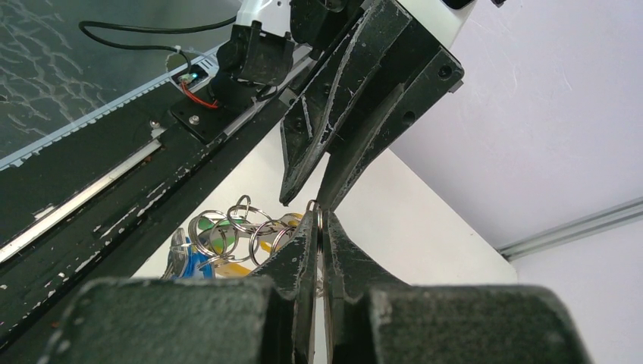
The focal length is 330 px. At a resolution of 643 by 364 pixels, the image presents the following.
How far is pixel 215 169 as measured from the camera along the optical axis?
47.0 centimetres

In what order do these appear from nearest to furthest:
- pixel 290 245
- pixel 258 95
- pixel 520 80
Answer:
pixel 290 245 < pixel 258 95 < pixel 520 80

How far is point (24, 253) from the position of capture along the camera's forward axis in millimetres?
297

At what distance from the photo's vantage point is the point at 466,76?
0.669 meters

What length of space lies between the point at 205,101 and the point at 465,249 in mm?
628

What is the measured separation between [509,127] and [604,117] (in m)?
0.161

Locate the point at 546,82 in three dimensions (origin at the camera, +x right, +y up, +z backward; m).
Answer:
(0.429, 0.193, -0.625)

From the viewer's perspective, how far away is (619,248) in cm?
67.7

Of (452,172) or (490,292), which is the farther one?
(452,172)

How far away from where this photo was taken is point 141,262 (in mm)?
357

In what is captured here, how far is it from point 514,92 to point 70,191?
751mm

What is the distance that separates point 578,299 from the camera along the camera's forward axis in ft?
2.202

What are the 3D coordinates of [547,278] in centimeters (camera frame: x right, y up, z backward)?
(52.4, -22.6, -75.8)

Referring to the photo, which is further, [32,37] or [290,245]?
[32,37]

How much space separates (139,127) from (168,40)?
18.3cm

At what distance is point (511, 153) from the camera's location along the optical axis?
73.5 cm

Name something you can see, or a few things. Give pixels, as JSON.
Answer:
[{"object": "keyring", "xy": [227, 227]}, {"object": "blue tag", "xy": [189, 262]}]

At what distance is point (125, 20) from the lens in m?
0.486
